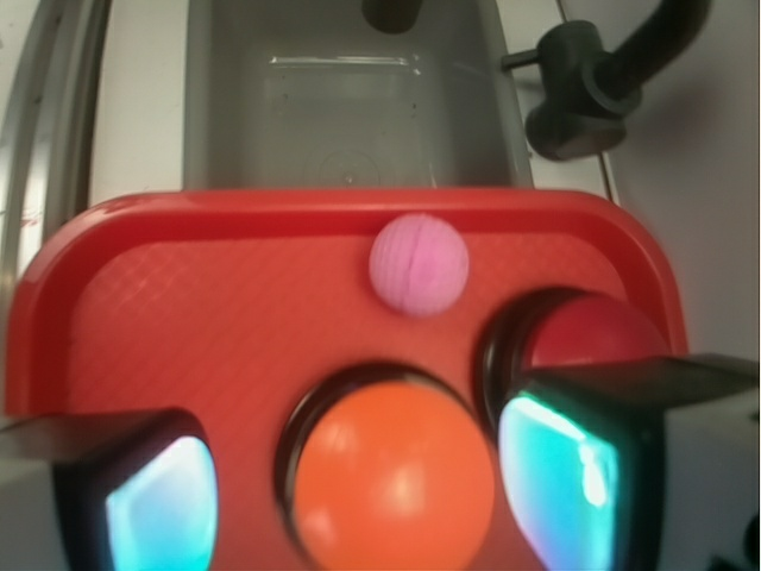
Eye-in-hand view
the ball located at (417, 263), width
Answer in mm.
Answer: 38 millimeters.
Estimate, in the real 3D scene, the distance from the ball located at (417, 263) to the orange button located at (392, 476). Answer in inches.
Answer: 2.9 inches.
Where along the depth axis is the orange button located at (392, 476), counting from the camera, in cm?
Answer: 12.9 centimeters.
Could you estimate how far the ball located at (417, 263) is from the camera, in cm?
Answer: 14.3 centimeters.
